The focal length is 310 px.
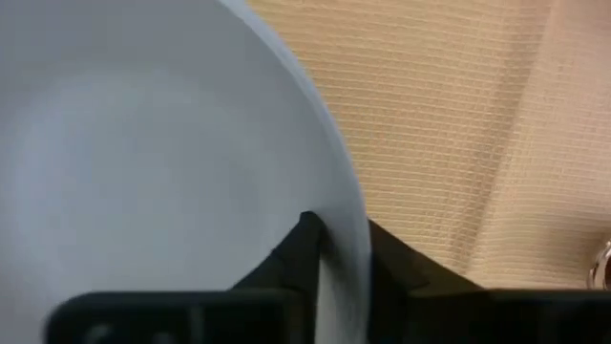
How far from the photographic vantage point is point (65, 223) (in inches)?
5.38

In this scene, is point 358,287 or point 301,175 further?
point 301,175

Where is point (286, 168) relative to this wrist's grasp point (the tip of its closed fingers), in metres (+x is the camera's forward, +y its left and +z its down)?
(0.019, 0.019, -0.022)

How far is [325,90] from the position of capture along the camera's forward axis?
12.9cm

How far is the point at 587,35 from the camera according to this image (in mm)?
131

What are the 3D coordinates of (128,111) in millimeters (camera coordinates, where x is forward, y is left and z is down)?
(129, 75, -27)

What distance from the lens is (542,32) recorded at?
130 mm

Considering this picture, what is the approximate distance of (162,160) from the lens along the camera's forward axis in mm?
134

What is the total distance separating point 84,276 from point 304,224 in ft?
0.381

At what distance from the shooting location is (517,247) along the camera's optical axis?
154mm

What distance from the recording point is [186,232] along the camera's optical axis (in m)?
0.140

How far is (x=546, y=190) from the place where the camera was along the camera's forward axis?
0.148 m

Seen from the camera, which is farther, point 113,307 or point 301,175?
point 301,175

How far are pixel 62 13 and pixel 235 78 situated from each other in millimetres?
64

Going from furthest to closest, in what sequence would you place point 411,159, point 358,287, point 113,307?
point 411,159 > point 358,287 > point 113,307

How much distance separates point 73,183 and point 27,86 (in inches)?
1.64

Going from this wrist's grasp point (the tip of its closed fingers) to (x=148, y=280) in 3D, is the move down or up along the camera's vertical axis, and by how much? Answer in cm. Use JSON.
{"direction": "down", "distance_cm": 3.0}

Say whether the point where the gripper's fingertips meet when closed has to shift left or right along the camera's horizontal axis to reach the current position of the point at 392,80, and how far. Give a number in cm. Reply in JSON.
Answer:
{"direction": "right", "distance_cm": 2.6}

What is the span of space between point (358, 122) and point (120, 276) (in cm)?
12.9

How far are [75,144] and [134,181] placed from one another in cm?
2.8

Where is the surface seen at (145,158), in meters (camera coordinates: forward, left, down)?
(0.133, 0.071, -0.007)

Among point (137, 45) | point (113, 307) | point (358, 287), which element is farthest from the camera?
point (137, 45)

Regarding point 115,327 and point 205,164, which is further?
point 205,164

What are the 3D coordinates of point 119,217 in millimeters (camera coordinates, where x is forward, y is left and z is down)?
(138, 85, 19)

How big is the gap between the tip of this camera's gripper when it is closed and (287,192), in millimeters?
30

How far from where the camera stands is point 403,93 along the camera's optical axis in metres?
0.132

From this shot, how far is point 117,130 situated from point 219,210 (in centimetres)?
5.4
